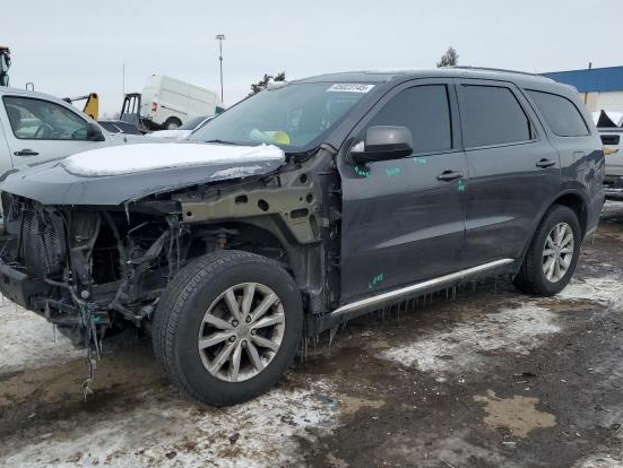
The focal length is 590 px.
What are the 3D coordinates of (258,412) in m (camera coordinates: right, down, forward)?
(-0.28, 0.92, 3.05)

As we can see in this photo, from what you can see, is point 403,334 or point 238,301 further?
point 403,334

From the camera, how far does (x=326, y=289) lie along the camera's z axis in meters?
3.43

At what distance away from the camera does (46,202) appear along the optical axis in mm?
2761

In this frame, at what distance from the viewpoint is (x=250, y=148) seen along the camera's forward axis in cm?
329

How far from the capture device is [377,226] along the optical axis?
11.6 feet

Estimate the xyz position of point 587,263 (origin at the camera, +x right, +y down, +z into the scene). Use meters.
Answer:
(3.01, 0.33, 6.51)

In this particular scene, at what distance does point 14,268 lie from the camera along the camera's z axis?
10.8ft

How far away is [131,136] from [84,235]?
530cm

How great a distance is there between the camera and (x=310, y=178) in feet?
10.7

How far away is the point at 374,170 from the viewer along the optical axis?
11.5ft

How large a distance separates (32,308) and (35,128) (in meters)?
4.18

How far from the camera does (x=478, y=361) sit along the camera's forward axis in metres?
3.76

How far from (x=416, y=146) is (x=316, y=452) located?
204 centimetres

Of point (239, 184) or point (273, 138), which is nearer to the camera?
point (239, 184)

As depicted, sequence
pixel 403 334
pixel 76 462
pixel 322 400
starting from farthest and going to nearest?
pixel 403 334 → pixel 322 400 → pixel 76 462

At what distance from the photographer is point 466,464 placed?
2.63 meters

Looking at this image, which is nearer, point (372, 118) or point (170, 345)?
point (170, 345)

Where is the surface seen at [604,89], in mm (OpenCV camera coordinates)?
(18376, -9040, 37664)

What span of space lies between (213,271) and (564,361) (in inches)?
93.4

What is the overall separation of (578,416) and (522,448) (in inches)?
20.0

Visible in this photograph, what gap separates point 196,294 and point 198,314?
0.10 metres

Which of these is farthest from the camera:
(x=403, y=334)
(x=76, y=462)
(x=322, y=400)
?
(x=403, y=334)
